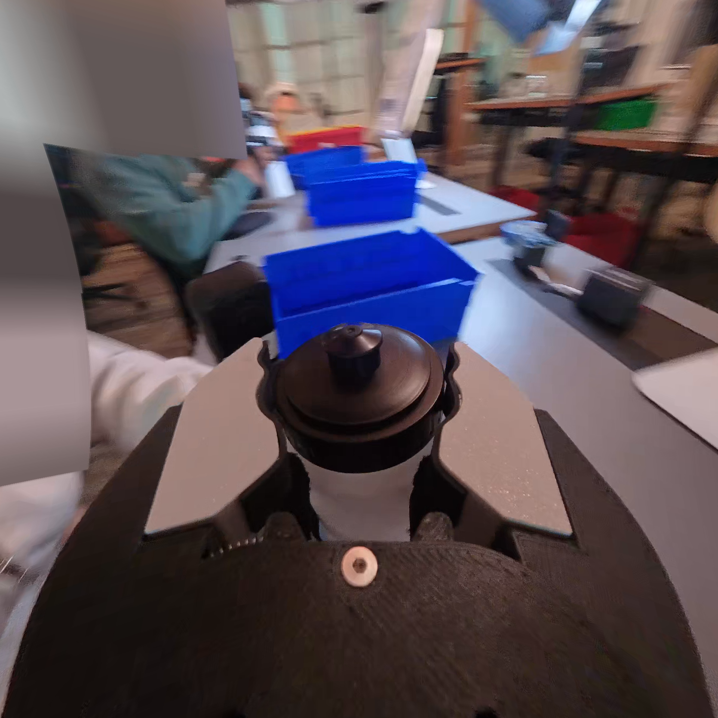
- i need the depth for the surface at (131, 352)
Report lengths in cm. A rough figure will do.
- 36 centimetres
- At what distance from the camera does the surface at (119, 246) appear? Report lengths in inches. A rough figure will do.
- 132 inches
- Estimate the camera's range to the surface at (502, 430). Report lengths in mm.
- 82 millimetres
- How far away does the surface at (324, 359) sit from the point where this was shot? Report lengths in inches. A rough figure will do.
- 5 inches
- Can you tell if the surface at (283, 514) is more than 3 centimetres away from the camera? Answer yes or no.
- yes
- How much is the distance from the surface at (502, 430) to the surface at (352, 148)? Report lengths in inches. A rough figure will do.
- 55 inches
